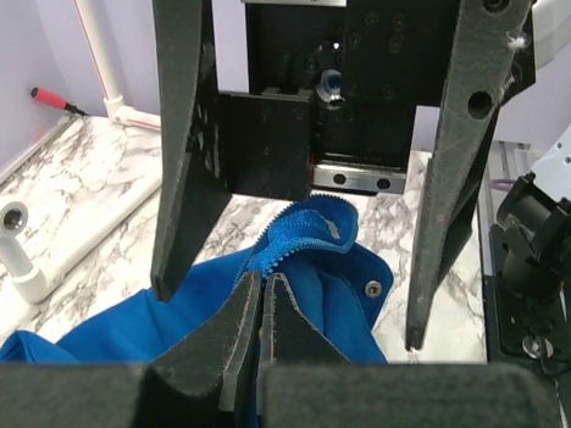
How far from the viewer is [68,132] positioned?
0.861 m

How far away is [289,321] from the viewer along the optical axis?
0.335 feet

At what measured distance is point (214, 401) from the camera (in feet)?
0.168

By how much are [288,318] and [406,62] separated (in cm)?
11.9

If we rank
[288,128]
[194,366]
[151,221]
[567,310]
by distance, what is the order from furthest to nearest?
[151,221]
[567,310]
[288,128]
[194,366]

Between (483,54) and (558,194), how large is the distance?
0.354m

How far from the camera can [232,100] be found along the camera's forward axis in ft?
0.674

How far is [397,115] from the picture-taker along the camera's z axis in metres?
0.202

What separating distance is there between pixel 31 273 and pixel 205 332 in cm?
52.2

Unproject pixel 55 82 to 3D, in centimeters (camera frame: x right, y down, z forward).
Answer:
(-42.6, -24.4, 88.5)

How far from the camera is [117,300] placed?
57.1 centimetres

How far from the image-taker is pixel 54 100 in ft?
2.809

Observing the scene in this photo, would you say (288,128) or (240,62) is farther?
(240,62)

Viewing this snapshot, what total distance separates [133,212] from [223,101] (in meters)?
0.520

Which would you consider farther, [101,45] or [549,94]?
[101,45]

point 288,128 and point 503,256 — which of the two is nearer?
point 288,128

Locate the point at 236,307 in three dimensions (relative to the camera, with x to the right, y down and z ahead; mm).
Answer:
(-12, 22, 112)

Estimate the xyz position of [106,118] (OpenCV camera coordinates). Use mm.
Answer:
(-333, -177, 893)

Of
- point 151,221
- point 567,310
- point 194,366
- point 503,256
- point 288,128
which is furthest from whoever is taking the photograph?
point 151,221

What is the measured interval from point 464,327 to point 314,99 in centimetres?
41.3

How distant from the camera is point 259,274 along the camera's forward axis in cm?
14.3

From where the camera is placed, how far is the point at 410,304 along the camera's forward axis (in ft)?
0.491

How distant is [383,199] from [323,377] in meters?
0.677
